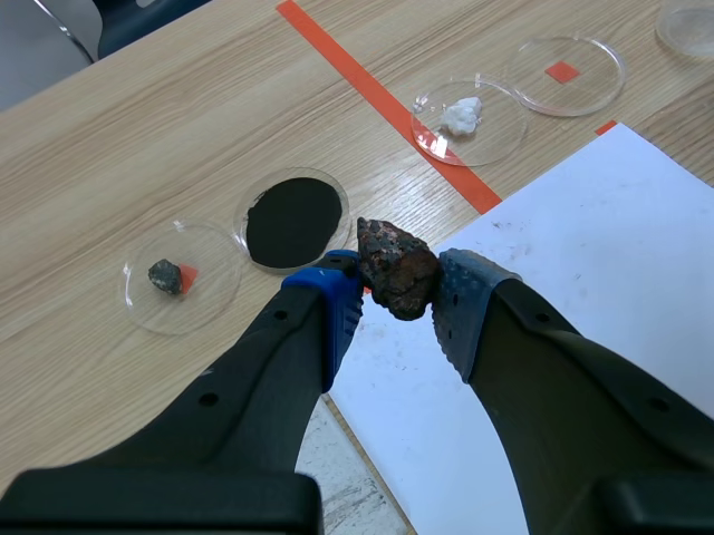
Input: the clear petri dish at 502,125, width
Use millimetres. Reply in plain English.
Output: Side to side, the width of the clear petri dish at 502,125 is about 90 mm.
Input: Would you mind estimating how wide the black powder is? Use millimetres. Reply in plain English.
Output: Measured across, the black powder comes to 70 mm.
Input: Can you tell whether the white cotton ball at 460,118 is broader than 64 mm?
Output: no
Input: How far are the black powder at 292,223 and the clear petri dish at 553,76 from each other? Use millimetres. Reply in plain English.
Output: As the crow flies, the black powder at 292,223 to the clear petri dish at 553,76 is 249 mm.
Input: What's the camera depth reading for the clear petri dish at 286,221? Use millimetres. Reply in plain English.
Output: The z-distance from the camera to the clear petri dish at 286,221 is 329 mm.
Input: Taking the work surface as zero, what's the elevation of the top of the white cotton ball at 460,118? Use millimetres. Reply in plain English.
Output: The top of the white cotton ball at 460,118 is 16 mm above the work surface.
